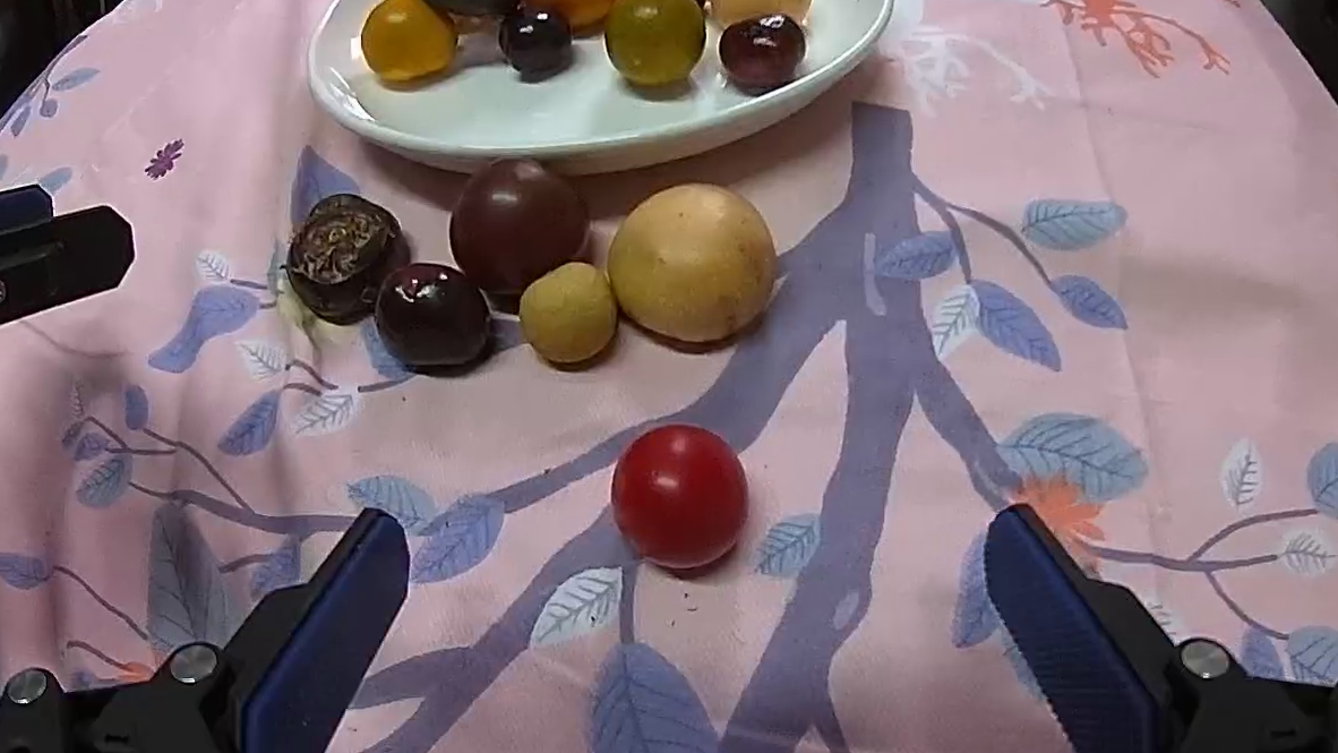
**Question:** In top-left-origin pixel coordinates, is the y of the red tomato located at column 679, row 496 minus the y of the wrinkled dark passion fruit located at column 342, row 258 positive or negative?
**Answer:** positive

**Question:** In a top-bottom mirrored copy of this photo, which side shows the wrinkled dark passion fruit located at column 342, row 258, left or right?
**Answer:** left

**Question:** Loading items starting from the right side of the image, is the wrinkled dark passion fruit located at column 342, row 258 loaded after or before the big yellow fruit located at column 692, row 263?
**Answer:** after

